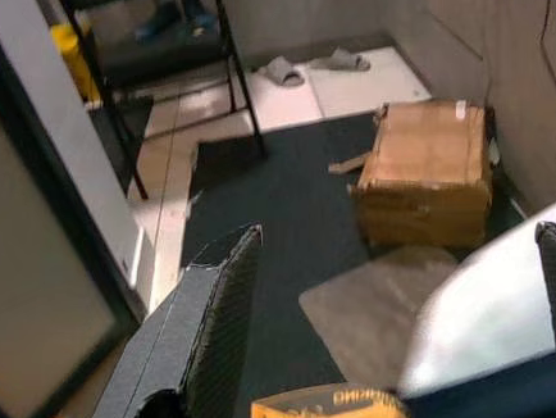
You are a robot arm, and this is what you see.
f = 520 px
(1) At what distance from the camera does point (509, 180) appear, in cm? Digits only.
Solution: 118.0
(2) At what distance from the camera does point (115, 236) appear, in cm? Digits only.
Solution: 111.4
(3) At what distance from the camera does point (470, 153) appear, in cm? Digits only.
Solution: 107.7
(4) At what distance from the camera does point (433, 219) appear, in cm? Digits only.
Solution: 107.9
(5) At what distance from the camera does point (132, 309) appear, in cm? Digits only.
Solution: 111.9
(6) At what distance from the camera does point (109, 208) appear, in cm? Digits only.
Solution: 110.5
